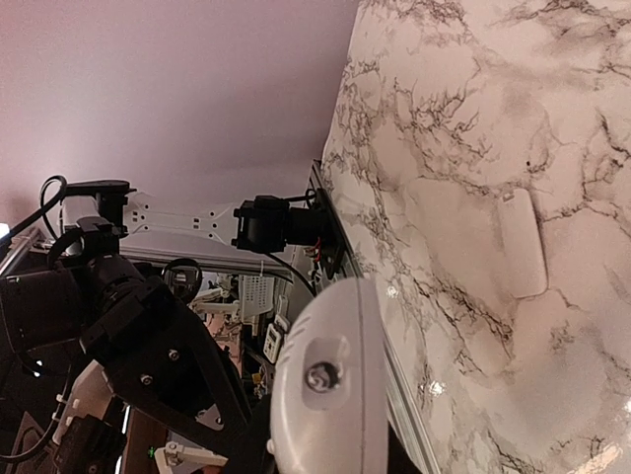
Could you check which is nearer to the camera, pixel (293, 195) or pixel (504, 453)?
I'd say pixel (504, 453).
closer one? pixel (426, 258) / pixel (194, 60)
Looks like pixel (426, 258).
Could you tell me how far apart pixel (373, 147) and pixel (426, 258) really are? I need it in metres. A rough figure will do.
Approximately 0.19 metres.
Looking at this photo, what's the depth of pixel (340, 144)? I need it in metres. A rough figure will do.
The camera is 0.55 metres from pixel (340, 144).
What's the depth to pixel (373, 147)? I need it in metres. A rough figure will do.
Roughly 0.41 metres.
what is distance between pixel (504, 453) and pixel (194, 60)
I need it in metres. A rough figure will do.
They're about 0.72 metres apart.
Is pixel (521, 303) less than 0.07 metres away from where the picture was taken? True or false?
False
